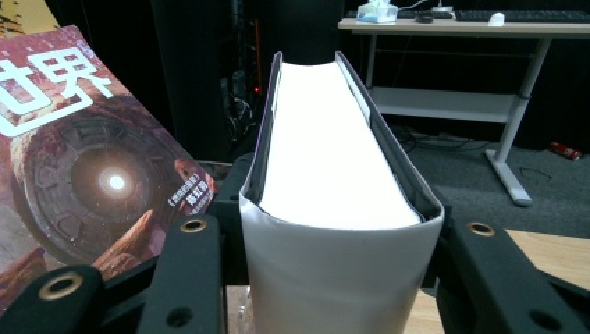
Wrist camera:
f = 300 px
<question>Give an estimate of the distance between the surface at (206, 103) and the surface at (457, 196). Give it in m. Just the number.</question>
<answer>1.27</answer>
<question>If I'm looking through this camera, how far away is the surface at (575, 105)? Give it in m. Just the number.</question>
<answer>1.63</answer>
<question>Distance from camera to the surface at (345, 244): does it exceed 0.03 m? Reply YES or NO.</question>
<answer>YES</answer>
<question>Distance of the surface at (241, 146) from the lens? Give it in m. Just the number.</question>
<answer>1.70</answer>
